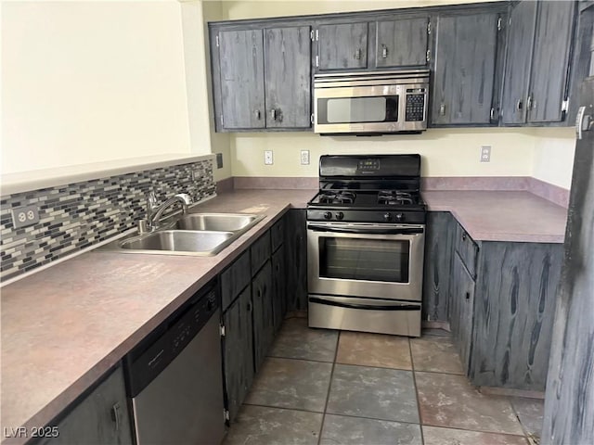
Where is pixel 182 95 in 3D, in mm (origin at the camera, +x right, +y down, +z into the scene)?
(-874, -973, 3160)

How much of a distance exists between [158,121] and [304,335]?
199cm

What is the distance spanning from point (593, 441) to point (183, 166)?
2379 mm

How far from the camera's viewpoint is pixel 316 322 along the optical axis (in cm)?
293

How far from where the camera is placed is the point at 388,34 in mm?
2793

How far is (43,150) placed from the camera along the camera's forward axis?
3500mm

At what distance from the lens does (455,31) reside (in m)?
2.72

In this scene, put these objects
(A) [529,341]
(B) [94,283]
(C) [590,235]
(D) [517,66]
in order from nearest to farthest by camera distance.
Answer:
(C) [590,235] < (B) [94,283] < (A) [529,341] < (D) [517,66]

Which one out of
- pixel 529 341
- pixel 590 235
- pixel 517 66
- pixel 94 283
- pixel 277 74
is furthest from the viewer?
pixel 277 74

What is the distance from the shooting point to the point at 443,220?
2.72 meters

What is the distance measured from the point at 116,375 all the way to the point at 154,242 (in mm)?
1143

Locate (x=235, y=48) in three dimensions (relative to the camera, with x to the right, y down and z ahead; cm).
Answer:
(-45, -127, 302)

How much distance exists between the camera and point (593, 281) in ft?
3.78

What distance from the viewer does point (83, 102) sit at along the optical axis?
3.35m

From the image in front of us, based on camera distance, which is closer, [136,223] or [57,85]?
[136,223]

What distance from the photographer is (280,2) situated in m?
3.16

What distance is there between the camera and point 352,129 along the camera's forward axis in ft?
9.61

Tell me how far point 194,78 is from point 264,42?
0.57 metres

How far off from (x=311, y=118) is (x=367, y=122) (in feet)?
1.34

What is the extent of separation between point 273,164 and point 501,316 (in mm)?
2076

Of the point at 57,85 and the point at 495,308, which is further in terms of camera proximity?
the point at 57,85

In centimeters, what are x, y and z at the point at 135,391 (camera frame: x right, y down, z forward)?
(-45, 47, 115)

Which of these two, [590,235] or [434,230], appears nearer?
[590,235]
